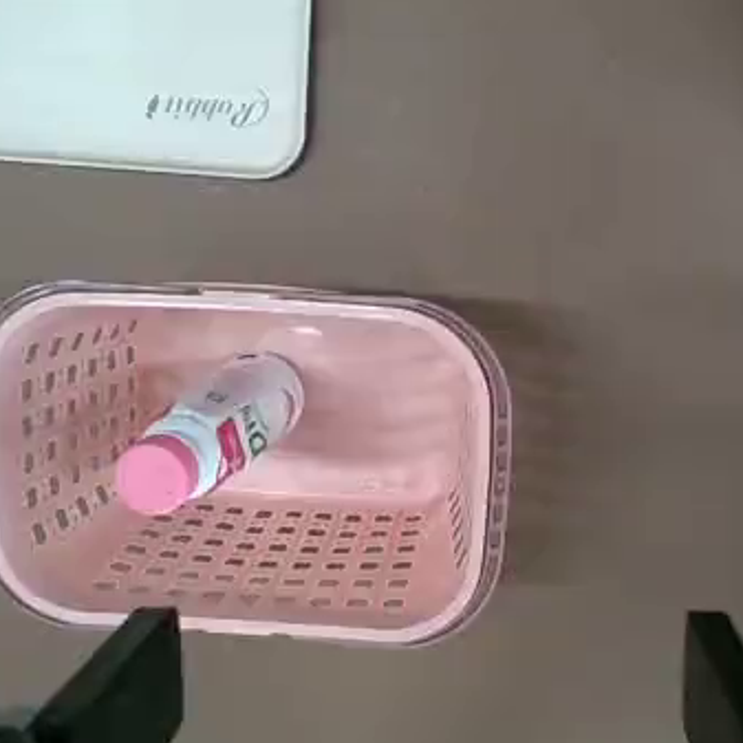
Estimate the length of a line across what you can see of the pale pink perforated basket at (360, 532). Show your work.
Real size ≈ 20.1 cm
Opposite edges: (225, 632), (247, 286)
Apparent size = √((247 - 225)² + (632 - 286)²) = 347 px
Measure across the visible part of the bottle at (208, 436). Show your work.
Real size ≈ 5.3 cm
Opposite edges: (179, 399), (237, 472)
Apparent size = √((237 - 179)² + (472 - 399)²) = 93 px
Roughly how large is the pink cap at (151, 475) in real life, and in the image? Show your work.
Real size ≈ 3.9 cm
Opposite edges: (117, 475), (197, 475)
Apparent size = 197 - 117 = 80 px
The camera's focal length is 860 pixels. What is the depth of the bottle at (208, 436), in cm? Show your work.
Depth = focal length × real size / apparent size = 860 × 5.3 / 93 = 49.0 cm
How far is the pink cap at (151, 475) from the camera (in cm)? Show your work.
Depth = focal length × real size / apparent size = 860 × 3.9 / 80 = 41.9 cm
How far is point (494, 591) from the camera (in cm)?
66.2
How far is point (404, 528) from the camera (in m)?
0.614
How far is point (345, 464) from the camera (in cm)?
64.4
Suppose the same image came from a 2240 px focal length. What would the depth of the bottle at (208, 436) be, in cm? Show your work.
Depth = focal length × real size / apparent size = 2240 × 5.3 / 93 = 127.7 cm
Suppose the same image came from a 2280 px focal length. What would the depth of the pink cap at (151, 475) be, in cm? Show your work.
Depth = focal length × real size / apparent size = 2280 × 3.9 / 80 = 111.2 cm
